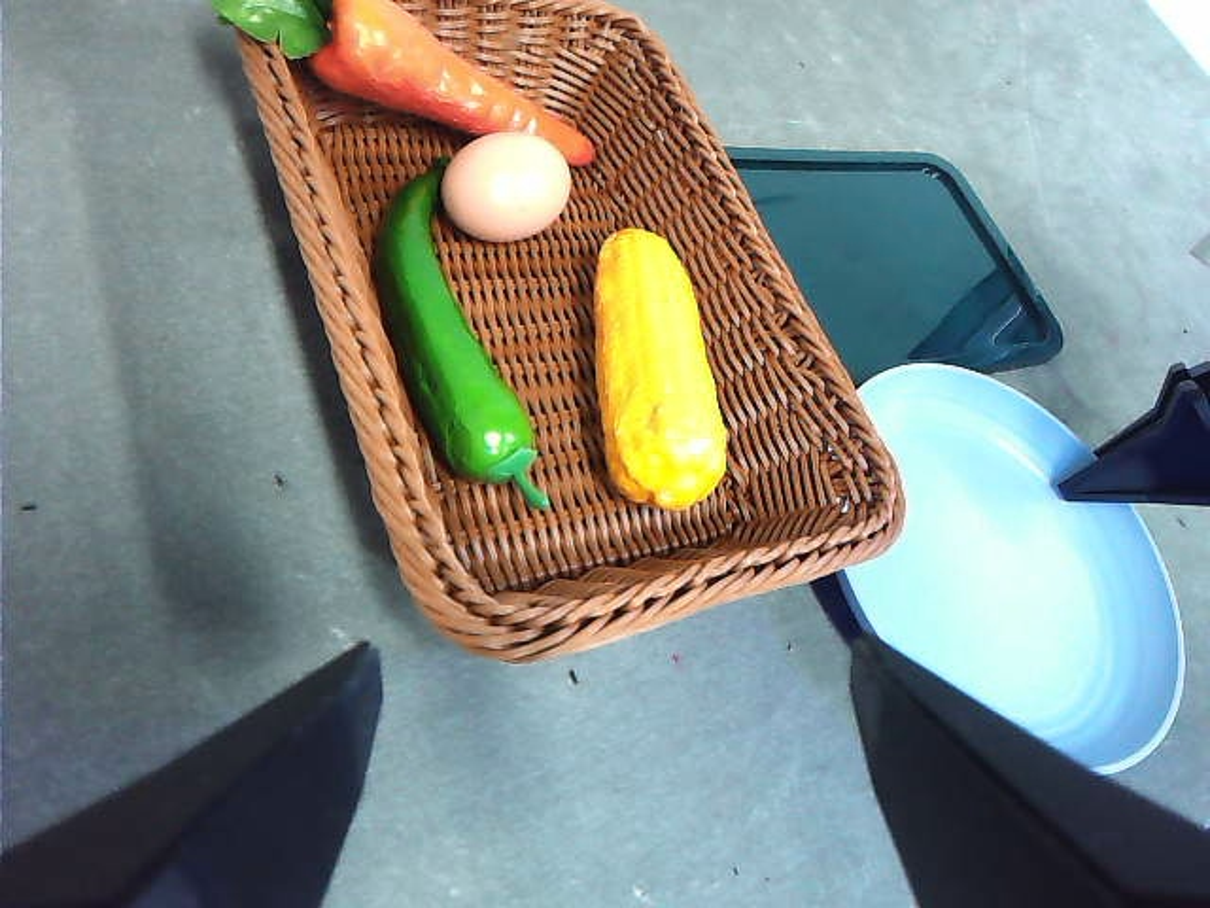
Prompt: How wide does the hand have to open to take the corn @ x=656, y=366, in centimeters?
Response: I'd say 4.4 cm.

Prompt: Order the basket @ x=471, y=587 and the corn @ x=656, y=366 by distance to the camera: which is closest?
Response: It's the basket.

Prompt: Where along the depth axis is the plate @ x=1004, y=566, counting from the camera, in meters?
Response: Roughly 0.427 m.

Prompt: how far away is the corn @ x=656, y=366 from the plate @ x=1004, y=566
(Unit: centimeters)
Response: About 22.3 cm apart.

